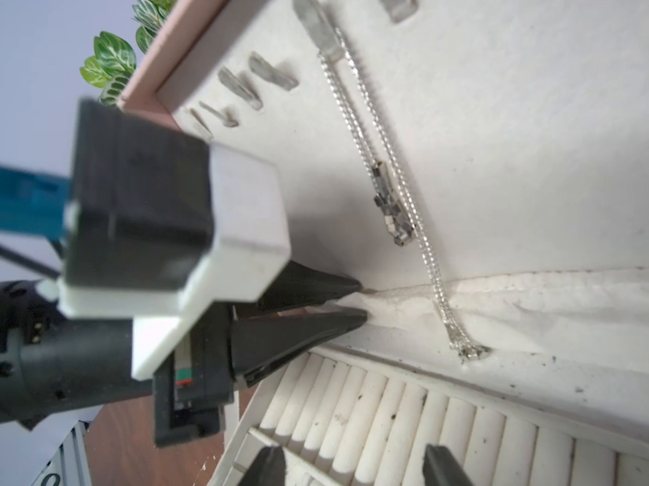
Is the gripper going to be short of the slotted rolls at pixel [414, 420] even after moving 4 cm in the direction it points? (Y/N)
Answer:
Y
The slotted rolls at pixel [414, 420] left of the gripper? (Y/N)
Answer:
N
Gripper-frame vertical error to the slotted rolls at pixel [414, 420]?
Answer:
7.4 cm down
